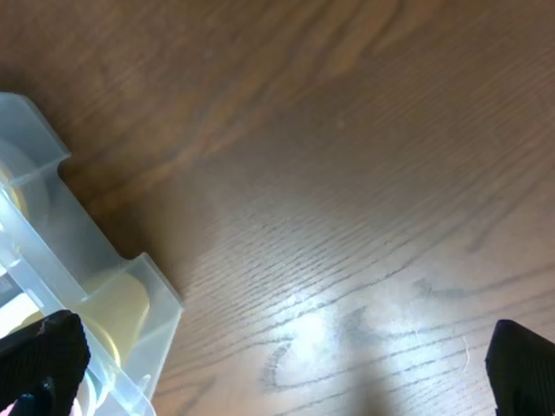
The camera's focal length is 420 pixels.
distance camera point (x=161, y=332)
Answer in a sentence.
Point (x=161, y=332) sits 35.4 centimeters from the camera.
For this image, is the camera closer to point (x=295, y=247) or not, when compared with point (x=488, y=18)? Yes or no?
no
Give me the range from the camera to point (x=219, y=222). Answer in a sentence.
Relative to the camera, point (x=219, y=222) sits at a depth of 35.6 centimeters.
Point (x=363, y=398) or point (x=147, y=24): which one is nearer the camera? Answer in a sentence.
Out of point (x=363, y=398) and point (x=147, y=24), closest to the camera is point (x=147, y=24).
